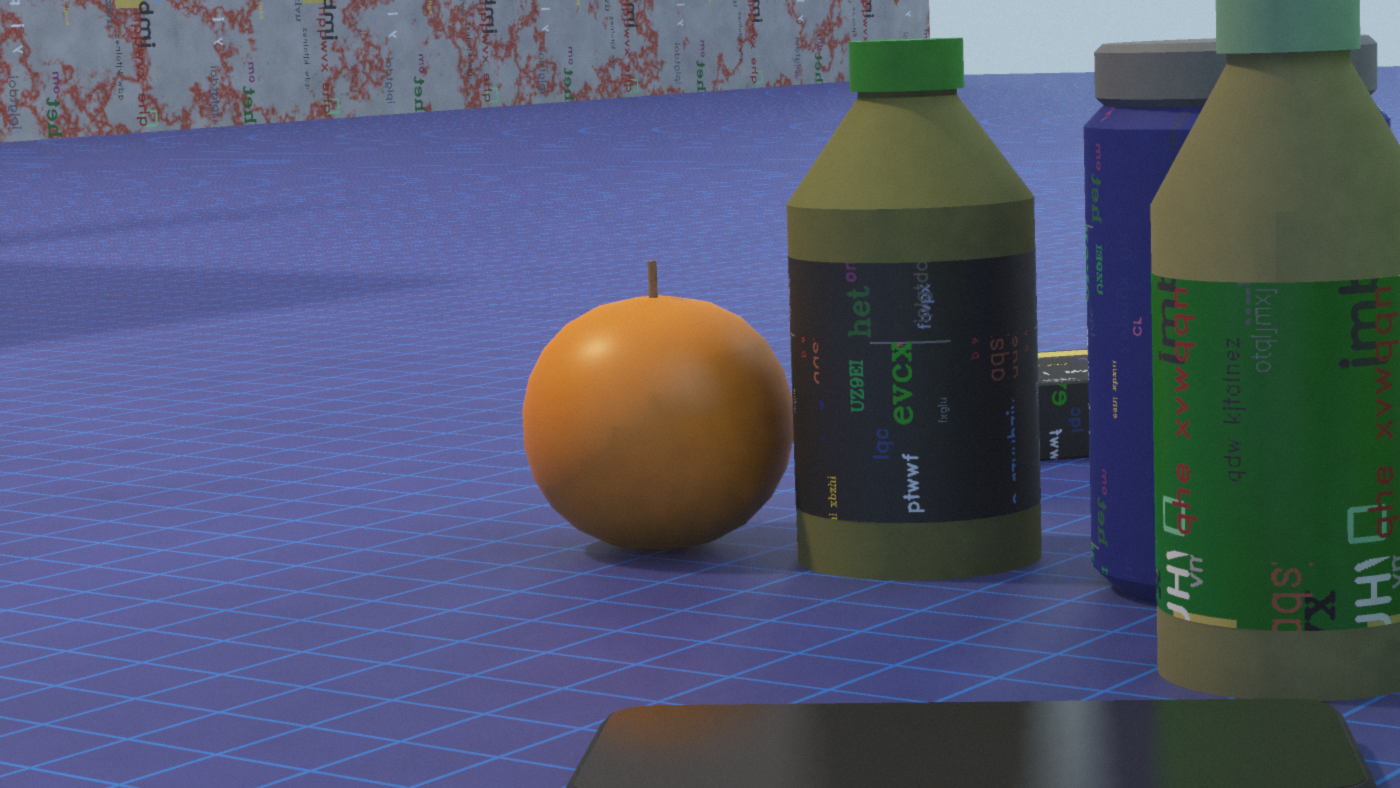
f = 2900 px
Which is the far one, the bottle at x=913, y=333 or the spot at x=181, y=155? spot at x=181, y=155
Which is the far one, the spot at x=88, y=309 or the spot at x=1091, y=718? spot at x=88, y=309
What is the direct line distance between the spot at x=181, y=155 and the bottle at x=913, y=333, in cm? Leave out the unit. 284.5
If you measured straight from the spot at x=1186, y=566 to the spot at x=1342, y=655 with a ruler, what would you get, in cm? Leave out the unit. 3.7
